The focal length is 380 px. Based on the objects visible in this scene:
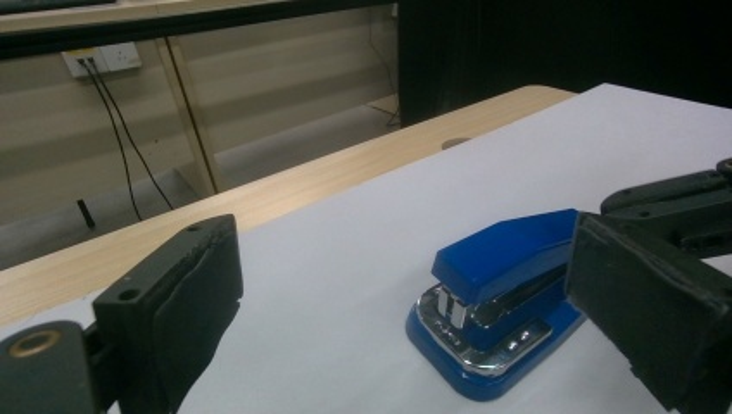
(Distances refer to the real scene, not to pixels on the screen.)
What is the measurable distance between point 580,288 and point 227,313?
0.08 metres

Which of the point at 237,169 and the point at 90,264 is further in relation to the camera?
the point at 237,169

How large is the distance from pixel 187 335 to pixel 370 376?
124 mm

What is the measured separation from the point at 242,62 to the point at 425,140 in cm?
108.8

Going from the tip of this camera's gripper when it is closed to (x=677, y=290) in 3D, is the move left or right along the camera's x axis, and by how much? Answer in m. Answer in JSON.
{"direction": "right", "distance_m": 0.045}

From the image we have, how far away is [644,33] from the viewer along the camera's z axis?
30.81 inches

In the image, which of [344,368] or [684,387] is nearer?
[684,387]

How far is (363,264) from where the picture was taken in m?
0.24

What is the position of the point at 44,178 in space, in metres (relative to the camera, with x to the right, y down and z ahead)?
(-0.912, -0.082, 1.051)

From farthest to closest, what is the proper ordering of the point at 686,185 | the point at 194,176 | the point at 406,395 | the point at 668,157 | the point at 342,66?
1. the point at 342,66
2. the point at 194,176
3. the point at 668,157
4. the point at 406,395
5. the point at 686,185

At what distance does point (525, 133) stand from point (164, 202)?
55.22 inches

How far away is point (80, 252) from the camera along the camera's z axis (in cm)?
29.2

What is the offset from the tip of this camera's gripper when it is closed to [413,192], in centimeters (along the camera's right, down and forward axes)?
(2.8, -1.9, 18.8)

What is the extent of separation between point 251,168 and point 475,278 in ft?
4.75

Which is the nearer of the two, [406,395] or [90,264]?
[406,395]

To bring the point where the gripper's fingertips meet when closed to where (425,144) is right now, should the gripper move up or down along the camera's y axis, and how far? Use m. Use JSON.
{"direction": "up", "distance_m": 0.079}

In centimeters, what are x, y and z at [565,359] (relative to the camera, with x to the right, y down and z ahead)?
(9.4, 7.2, 17.6)

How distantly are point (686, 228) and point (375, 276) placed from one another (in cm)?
14.8

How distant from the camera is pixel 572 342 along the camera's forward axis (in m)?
0.18

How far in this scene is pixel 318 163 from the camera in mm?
396

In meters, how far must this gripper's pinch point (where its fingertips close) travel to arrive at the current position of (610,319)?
0.06

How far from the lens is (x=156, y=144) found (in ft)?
3.99

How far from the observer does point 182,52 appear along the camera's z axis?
1.16 m

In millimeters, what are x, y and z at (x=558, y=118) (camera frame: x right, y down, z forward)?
(210, -98, 407)

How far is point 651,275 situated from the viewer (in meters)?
0.07

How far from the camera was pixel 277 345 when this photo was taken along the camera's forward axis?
0.19 meters

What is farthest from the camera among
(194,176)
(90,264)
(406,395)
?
(194,176)
